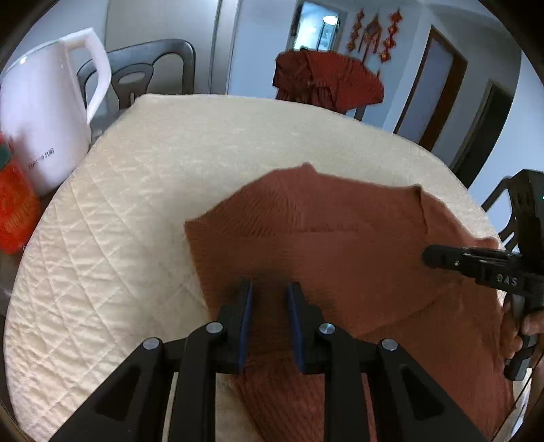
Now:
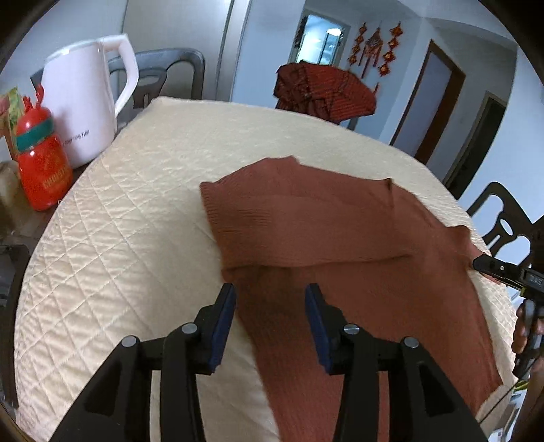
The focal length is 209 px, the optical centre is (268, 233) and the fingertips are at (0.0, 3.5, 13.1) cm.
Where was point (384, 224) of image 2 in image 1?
[418, 247]
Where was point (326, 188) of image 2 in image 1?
[350, 205]
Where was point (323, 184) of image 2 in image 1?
[346, 200]
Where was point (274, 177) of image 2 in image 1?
[288, 200]
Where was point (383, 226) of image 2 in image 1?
[417, 251]
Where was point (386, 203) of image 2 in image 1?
[416, 218]
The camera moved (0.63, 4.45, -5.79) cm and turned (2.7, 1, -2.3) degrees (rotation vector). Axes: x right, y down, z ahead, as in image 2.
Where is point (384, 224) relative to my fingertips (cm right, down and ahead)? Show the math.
In image 1: (418, 247)
Lens distortion: too large to triangulate
Depth ≈ 23.2 cm
Right of the camera ≈ 14.5 cm
Down from the camera ≈ -1.1 cm
From the fingertips = (right, down, depth) - fingertips = (14.5, -1.1, 23.2) - (0.0, 3.5, 13.1) = (14.5, -4.6, 10.1) cm
Would the fingertips close on that exact spot? no
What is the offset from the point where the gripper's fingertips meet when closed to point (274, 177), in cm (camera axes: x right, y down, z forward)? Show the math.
In image 1: (288, 200)
Lens distortion: small
Without the rotation = (288, 200) rotated by (-2.7, -1, 2.3) degrees = (285, 211)
Disparity in y = 211 - 177 = 34 px
Pixels from centre = 211 - 233 = -22 px
Depth = (focal length * move down - pixels from centre * move ahead) / disparity = (209 * 4.45 - (-22) * (-5.79)) / 34 = (930.05 - 127.38) / 34 = 802.67 / 34 = 23.6 cm
Right of the camera = (x - centre x) * depth / focal length = (274 - 268) * 23.6 / 209 = 0.7 cm
Down from the camera = (y - centre y) * depth / focal length = (177 - 233) * 23.6 / 209 = -6.3 cm
From the fingertips = (right, down, depth) - fingertips = (0.7, -6.3, 23.6) - (0.0, 3.5, 13.1) = (0.7, -9.8, 10.5) cm
Would the fingertips close on that exact spot? no
